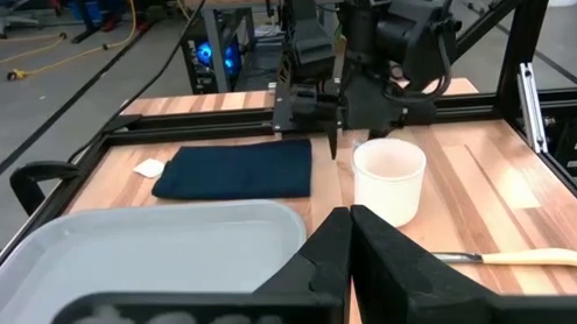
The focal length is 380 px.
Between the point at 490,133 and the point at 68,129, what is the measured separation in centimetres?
253.7

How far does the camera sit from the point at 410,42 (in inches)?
13.79

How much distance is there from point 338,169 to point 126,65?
10.496 feet

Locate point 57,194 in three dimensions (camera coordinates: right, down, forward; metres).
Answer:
(-0.338, 0.047, 0.579)

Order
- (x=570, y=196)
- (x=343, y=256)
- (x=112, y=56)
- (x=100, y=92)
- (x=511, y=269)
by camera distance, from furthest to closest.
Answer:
(x=112, y=56) > (x=100, y=92) > (x=570, y=196) > (x=511, y=269) > (x=343, y=256)

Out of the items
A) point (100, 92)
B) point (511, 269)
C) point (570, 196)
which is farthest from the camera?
point (100, 92)

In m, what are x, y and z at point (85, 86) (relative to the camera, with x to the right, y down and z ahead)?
(-1.544, -0.577, 2.991)

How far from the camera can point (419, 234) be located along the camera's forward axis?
1.513 ft

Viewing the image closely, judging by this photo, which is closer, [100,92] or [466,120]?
[466,120]

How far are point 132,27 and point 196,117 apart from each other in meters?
3.90

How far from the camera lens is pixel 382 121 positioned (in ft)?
1.37

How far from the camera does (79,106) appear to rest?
274.5 centimetres

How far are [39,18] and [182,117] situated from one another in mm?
4605

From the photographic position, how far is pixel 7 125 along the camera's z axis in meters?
2.60

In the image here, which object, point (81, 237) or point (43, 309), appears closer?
point (43, 309)

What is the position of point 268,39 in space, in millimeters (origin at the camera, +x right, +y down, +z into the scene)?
(-152, -985, 3027)

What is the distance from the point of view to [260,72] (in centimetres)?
251.9

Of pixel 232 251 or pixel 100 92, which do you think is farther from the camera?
pixel 100 92

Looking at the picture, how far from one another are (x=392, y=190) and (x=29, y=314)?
421 millimetres

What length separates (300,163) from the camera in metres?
0.59

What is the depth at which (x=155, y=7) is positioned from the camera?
404.3 centimetres

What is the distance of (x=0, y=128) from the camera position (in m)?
2.56

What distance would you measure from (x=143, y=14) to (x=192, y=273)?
4.24 meters
